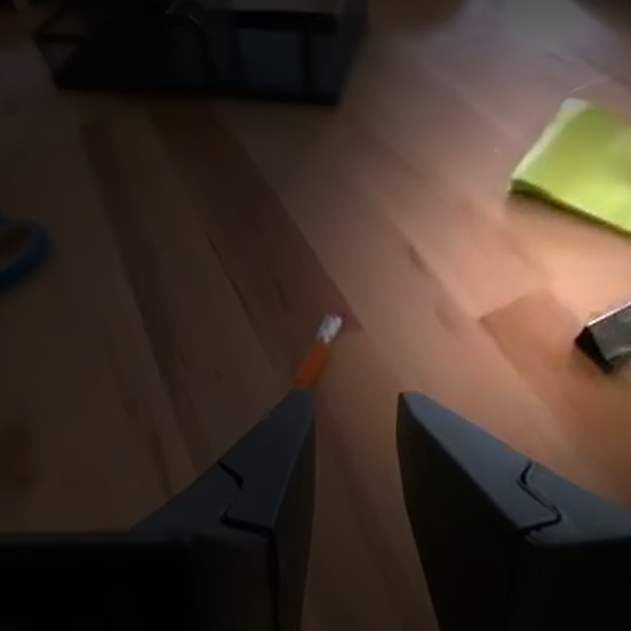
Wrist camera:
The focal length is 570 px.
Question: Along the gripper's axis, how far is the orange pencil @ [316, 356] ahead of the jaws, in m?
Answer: 0.124 m

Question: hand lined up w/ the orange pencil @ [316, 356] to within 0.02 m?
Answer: nope

